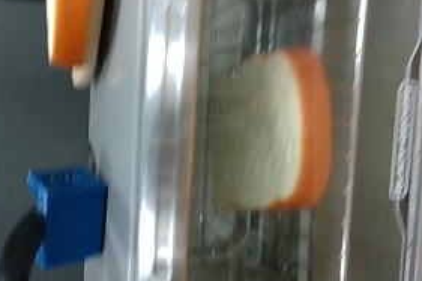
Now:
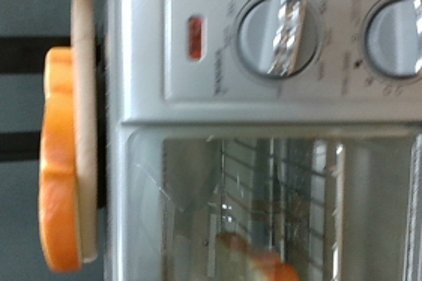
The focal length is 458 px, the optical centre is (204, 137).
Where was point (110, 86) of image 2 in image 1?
out of view
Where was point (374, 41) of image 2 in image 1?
out of view
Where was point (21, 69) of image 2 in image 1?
out of view
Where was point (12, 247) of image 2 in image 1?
out of view
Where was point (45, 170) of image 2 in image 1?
out of view
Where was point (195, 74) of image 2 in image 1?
out of view
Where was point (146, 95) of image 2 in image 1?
out of view
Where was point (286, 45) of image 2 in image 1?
out of view
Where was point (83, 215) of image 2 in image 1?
out of view
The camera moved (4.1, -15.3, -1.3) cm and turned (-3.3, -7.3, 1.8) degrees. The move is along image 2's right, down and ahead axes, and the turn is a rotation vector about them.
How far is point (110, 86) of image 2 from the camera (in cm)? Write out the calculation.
Same point in image 1: out of view, so can't triangulate
Depth by eye ~ 24.4 cm
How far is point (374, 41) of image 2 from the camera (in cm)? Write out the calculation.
Same point in image 1: out of view, so can't triangulate
Depth by eye ~ 21.8 cm
